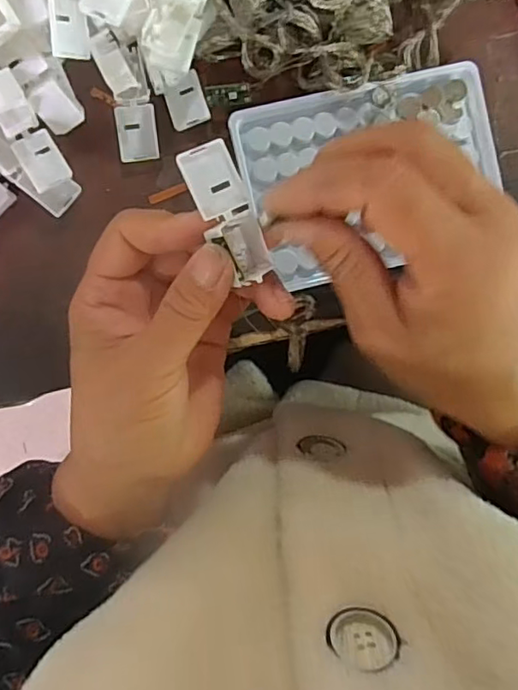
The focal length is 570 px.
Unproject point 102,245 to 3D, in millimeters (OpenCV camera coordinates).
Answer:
(-66, -42, 232)

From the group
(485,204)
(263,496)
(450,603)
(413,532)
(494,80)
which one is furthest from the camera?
(494,80)

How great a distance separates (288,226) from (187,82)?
0.122 m

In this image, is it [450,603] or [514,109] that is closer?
[450,603]

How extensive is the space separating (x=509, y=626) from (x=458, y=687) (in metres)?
0.024

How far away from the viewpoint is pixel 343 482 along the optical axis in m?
0.273

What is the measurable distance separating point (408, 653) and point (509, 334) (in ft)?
0.369

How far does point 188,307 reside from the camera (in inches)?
8.54

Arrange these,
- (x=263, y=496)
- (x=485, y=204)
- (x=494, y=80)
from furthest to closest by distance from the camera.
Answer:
(x=494, y=80) > (x=263, y=496) > (x=485, y=204)

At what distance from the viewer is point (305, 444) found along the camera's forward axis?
1.012ft

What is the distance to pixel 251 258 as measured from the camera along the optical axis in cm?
23.1

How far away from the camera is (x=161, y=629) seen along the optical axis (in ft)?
0.734

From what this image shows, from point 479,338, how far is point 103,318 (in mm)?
144

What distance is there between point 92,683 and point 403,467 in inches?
6.02

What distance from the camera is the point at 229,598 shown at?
0.778 ft

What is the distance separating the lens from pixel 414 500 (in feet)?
0.822

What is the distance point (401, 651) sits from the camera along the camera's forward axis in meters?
0.214

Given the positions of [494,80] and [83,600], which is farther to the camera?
[494,80]

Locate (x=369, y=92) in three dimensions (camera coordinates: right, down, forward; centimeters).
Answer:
(5.7, -13.2, 29.1)

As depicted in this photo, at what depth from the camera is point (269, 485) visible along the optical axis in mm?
282

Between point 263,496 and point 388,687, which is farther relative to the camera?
point 263,496

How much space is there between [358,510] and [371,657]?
5.5 cm

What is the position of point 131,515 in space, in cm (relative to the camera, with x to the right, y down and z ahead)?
(-5.8, 7.4, 26.2)
